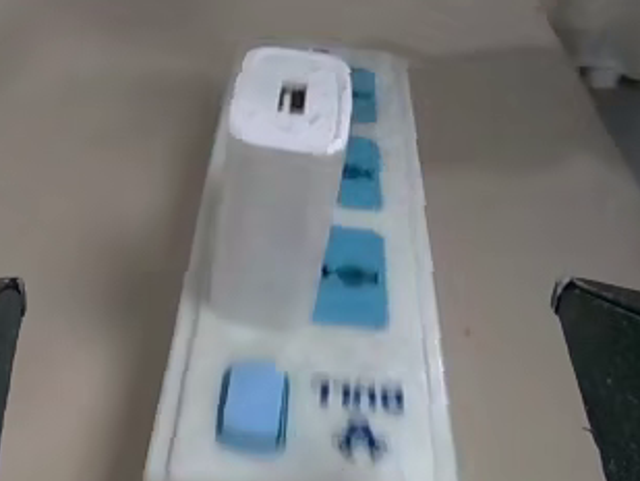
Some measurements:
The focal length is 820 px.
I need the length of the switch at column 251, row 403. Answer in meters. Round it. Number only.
0.02
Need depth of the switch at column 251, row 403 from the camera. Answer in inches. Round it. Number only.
6
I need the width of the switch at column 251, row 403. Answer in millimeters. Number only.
12
